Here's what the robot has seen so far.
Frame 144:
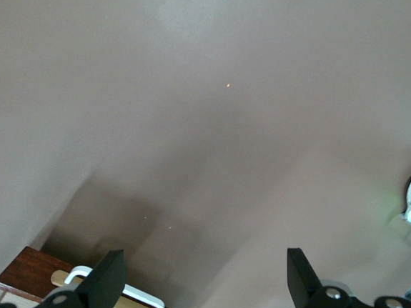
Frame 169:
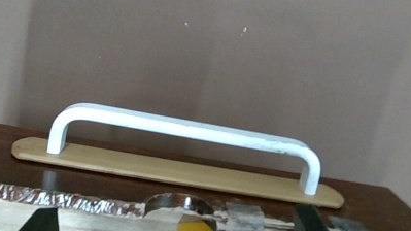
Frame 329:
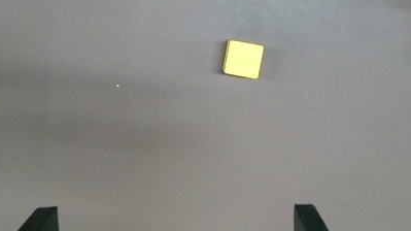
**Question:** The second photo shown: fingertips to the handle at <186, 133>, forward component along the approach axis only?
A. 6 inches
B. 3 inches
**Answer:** B.

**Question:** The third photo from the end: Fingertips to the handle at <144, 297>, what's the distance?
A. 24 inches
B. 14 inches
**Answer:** B.

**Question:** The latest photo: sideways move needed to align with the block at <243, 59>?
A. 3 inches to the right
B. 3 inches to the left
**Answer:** A.

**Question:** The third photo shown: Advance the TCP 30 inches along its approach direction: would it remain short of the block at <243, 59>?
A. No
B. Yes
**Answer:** A.

